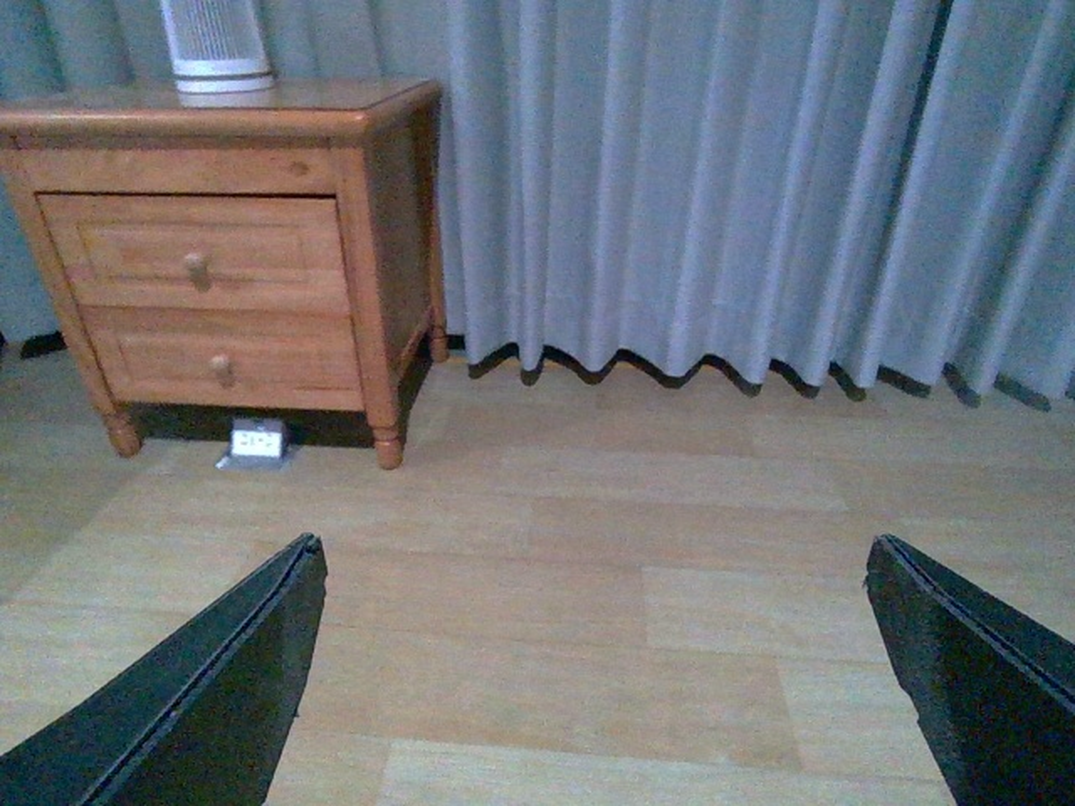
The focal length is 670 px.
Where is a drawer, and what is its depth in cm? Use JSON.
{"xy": [225, 252], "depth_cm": 82.3}
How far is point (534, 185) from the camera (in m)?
1.047
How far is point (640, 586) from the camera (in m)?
0.821
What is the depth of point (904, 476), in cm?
100.7
